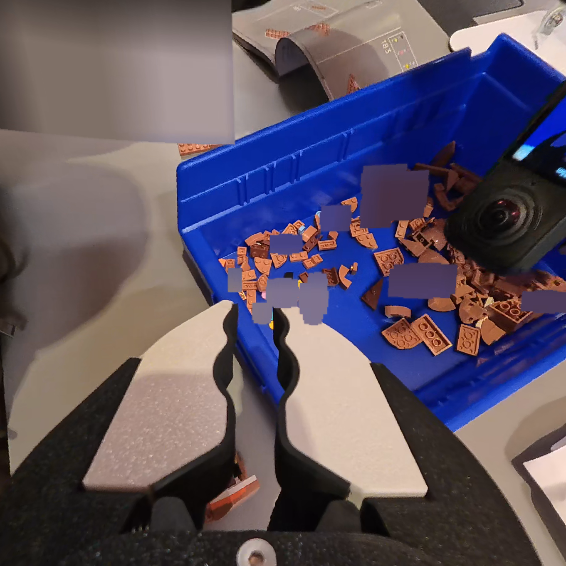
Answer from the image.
shallower of pixel (469, 384) and the instruction booklet located at (342, 35):
pixel (469, 384)
depth at the grey counter located at (99, 238):
12.4 inches
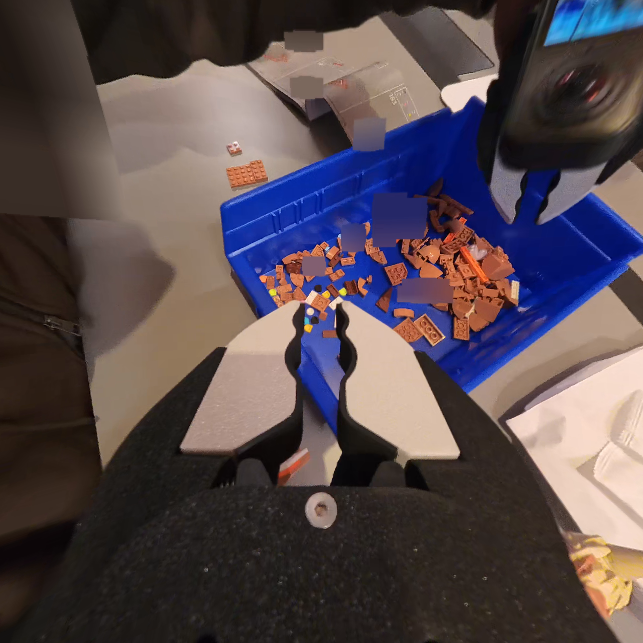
shallower of the built model located at (598, 570) and the blue bin located at (313, 194):
the built model
depth at pixel (54, 529):
7.7 inches
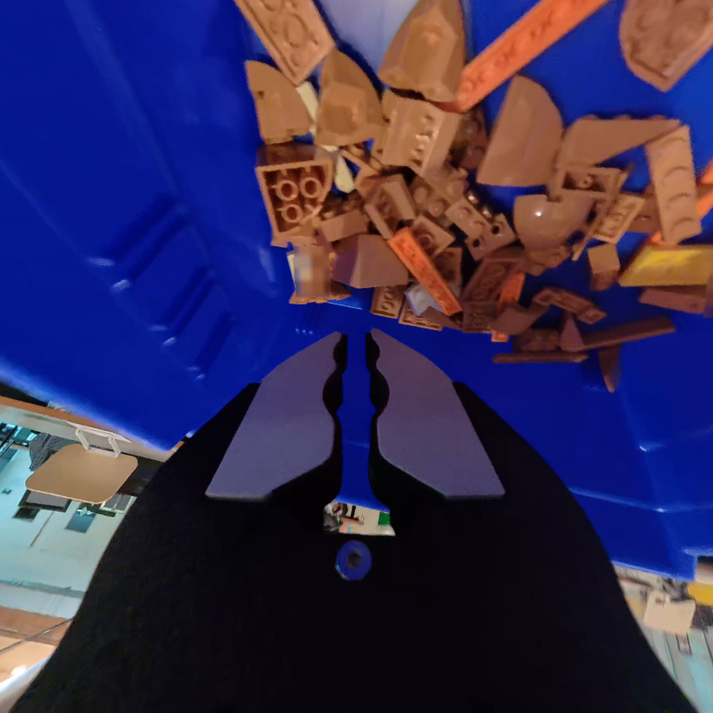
shallower of the blue bin located at (116, 193) and the upturned wedge brick located at (295, 193):
the blue bin
depth at the orange plate located at (424, 270):
4.8 inches
